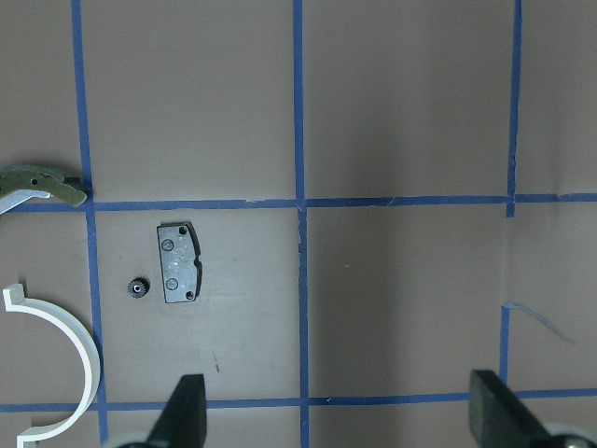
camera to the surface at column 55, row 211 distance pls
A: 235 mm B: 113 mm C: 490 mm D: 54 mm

C

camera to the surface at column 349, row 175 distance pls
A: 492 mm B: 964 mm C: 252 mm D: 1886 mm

A

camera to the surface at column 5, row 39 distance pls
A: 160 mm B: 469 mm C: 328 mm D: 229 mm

B

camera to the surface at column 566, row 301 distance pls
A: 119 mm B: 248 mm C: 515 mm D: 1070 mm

C

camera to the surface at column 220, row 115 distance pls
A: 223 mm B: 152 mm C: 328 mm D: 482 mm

D

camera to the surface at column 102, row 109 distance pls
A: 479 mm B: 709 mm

A

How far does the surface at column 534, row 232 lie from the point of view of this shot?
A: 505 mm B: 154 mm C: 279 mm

A

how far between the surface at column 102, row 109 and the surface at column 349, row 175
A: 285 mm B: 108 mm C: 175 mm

A

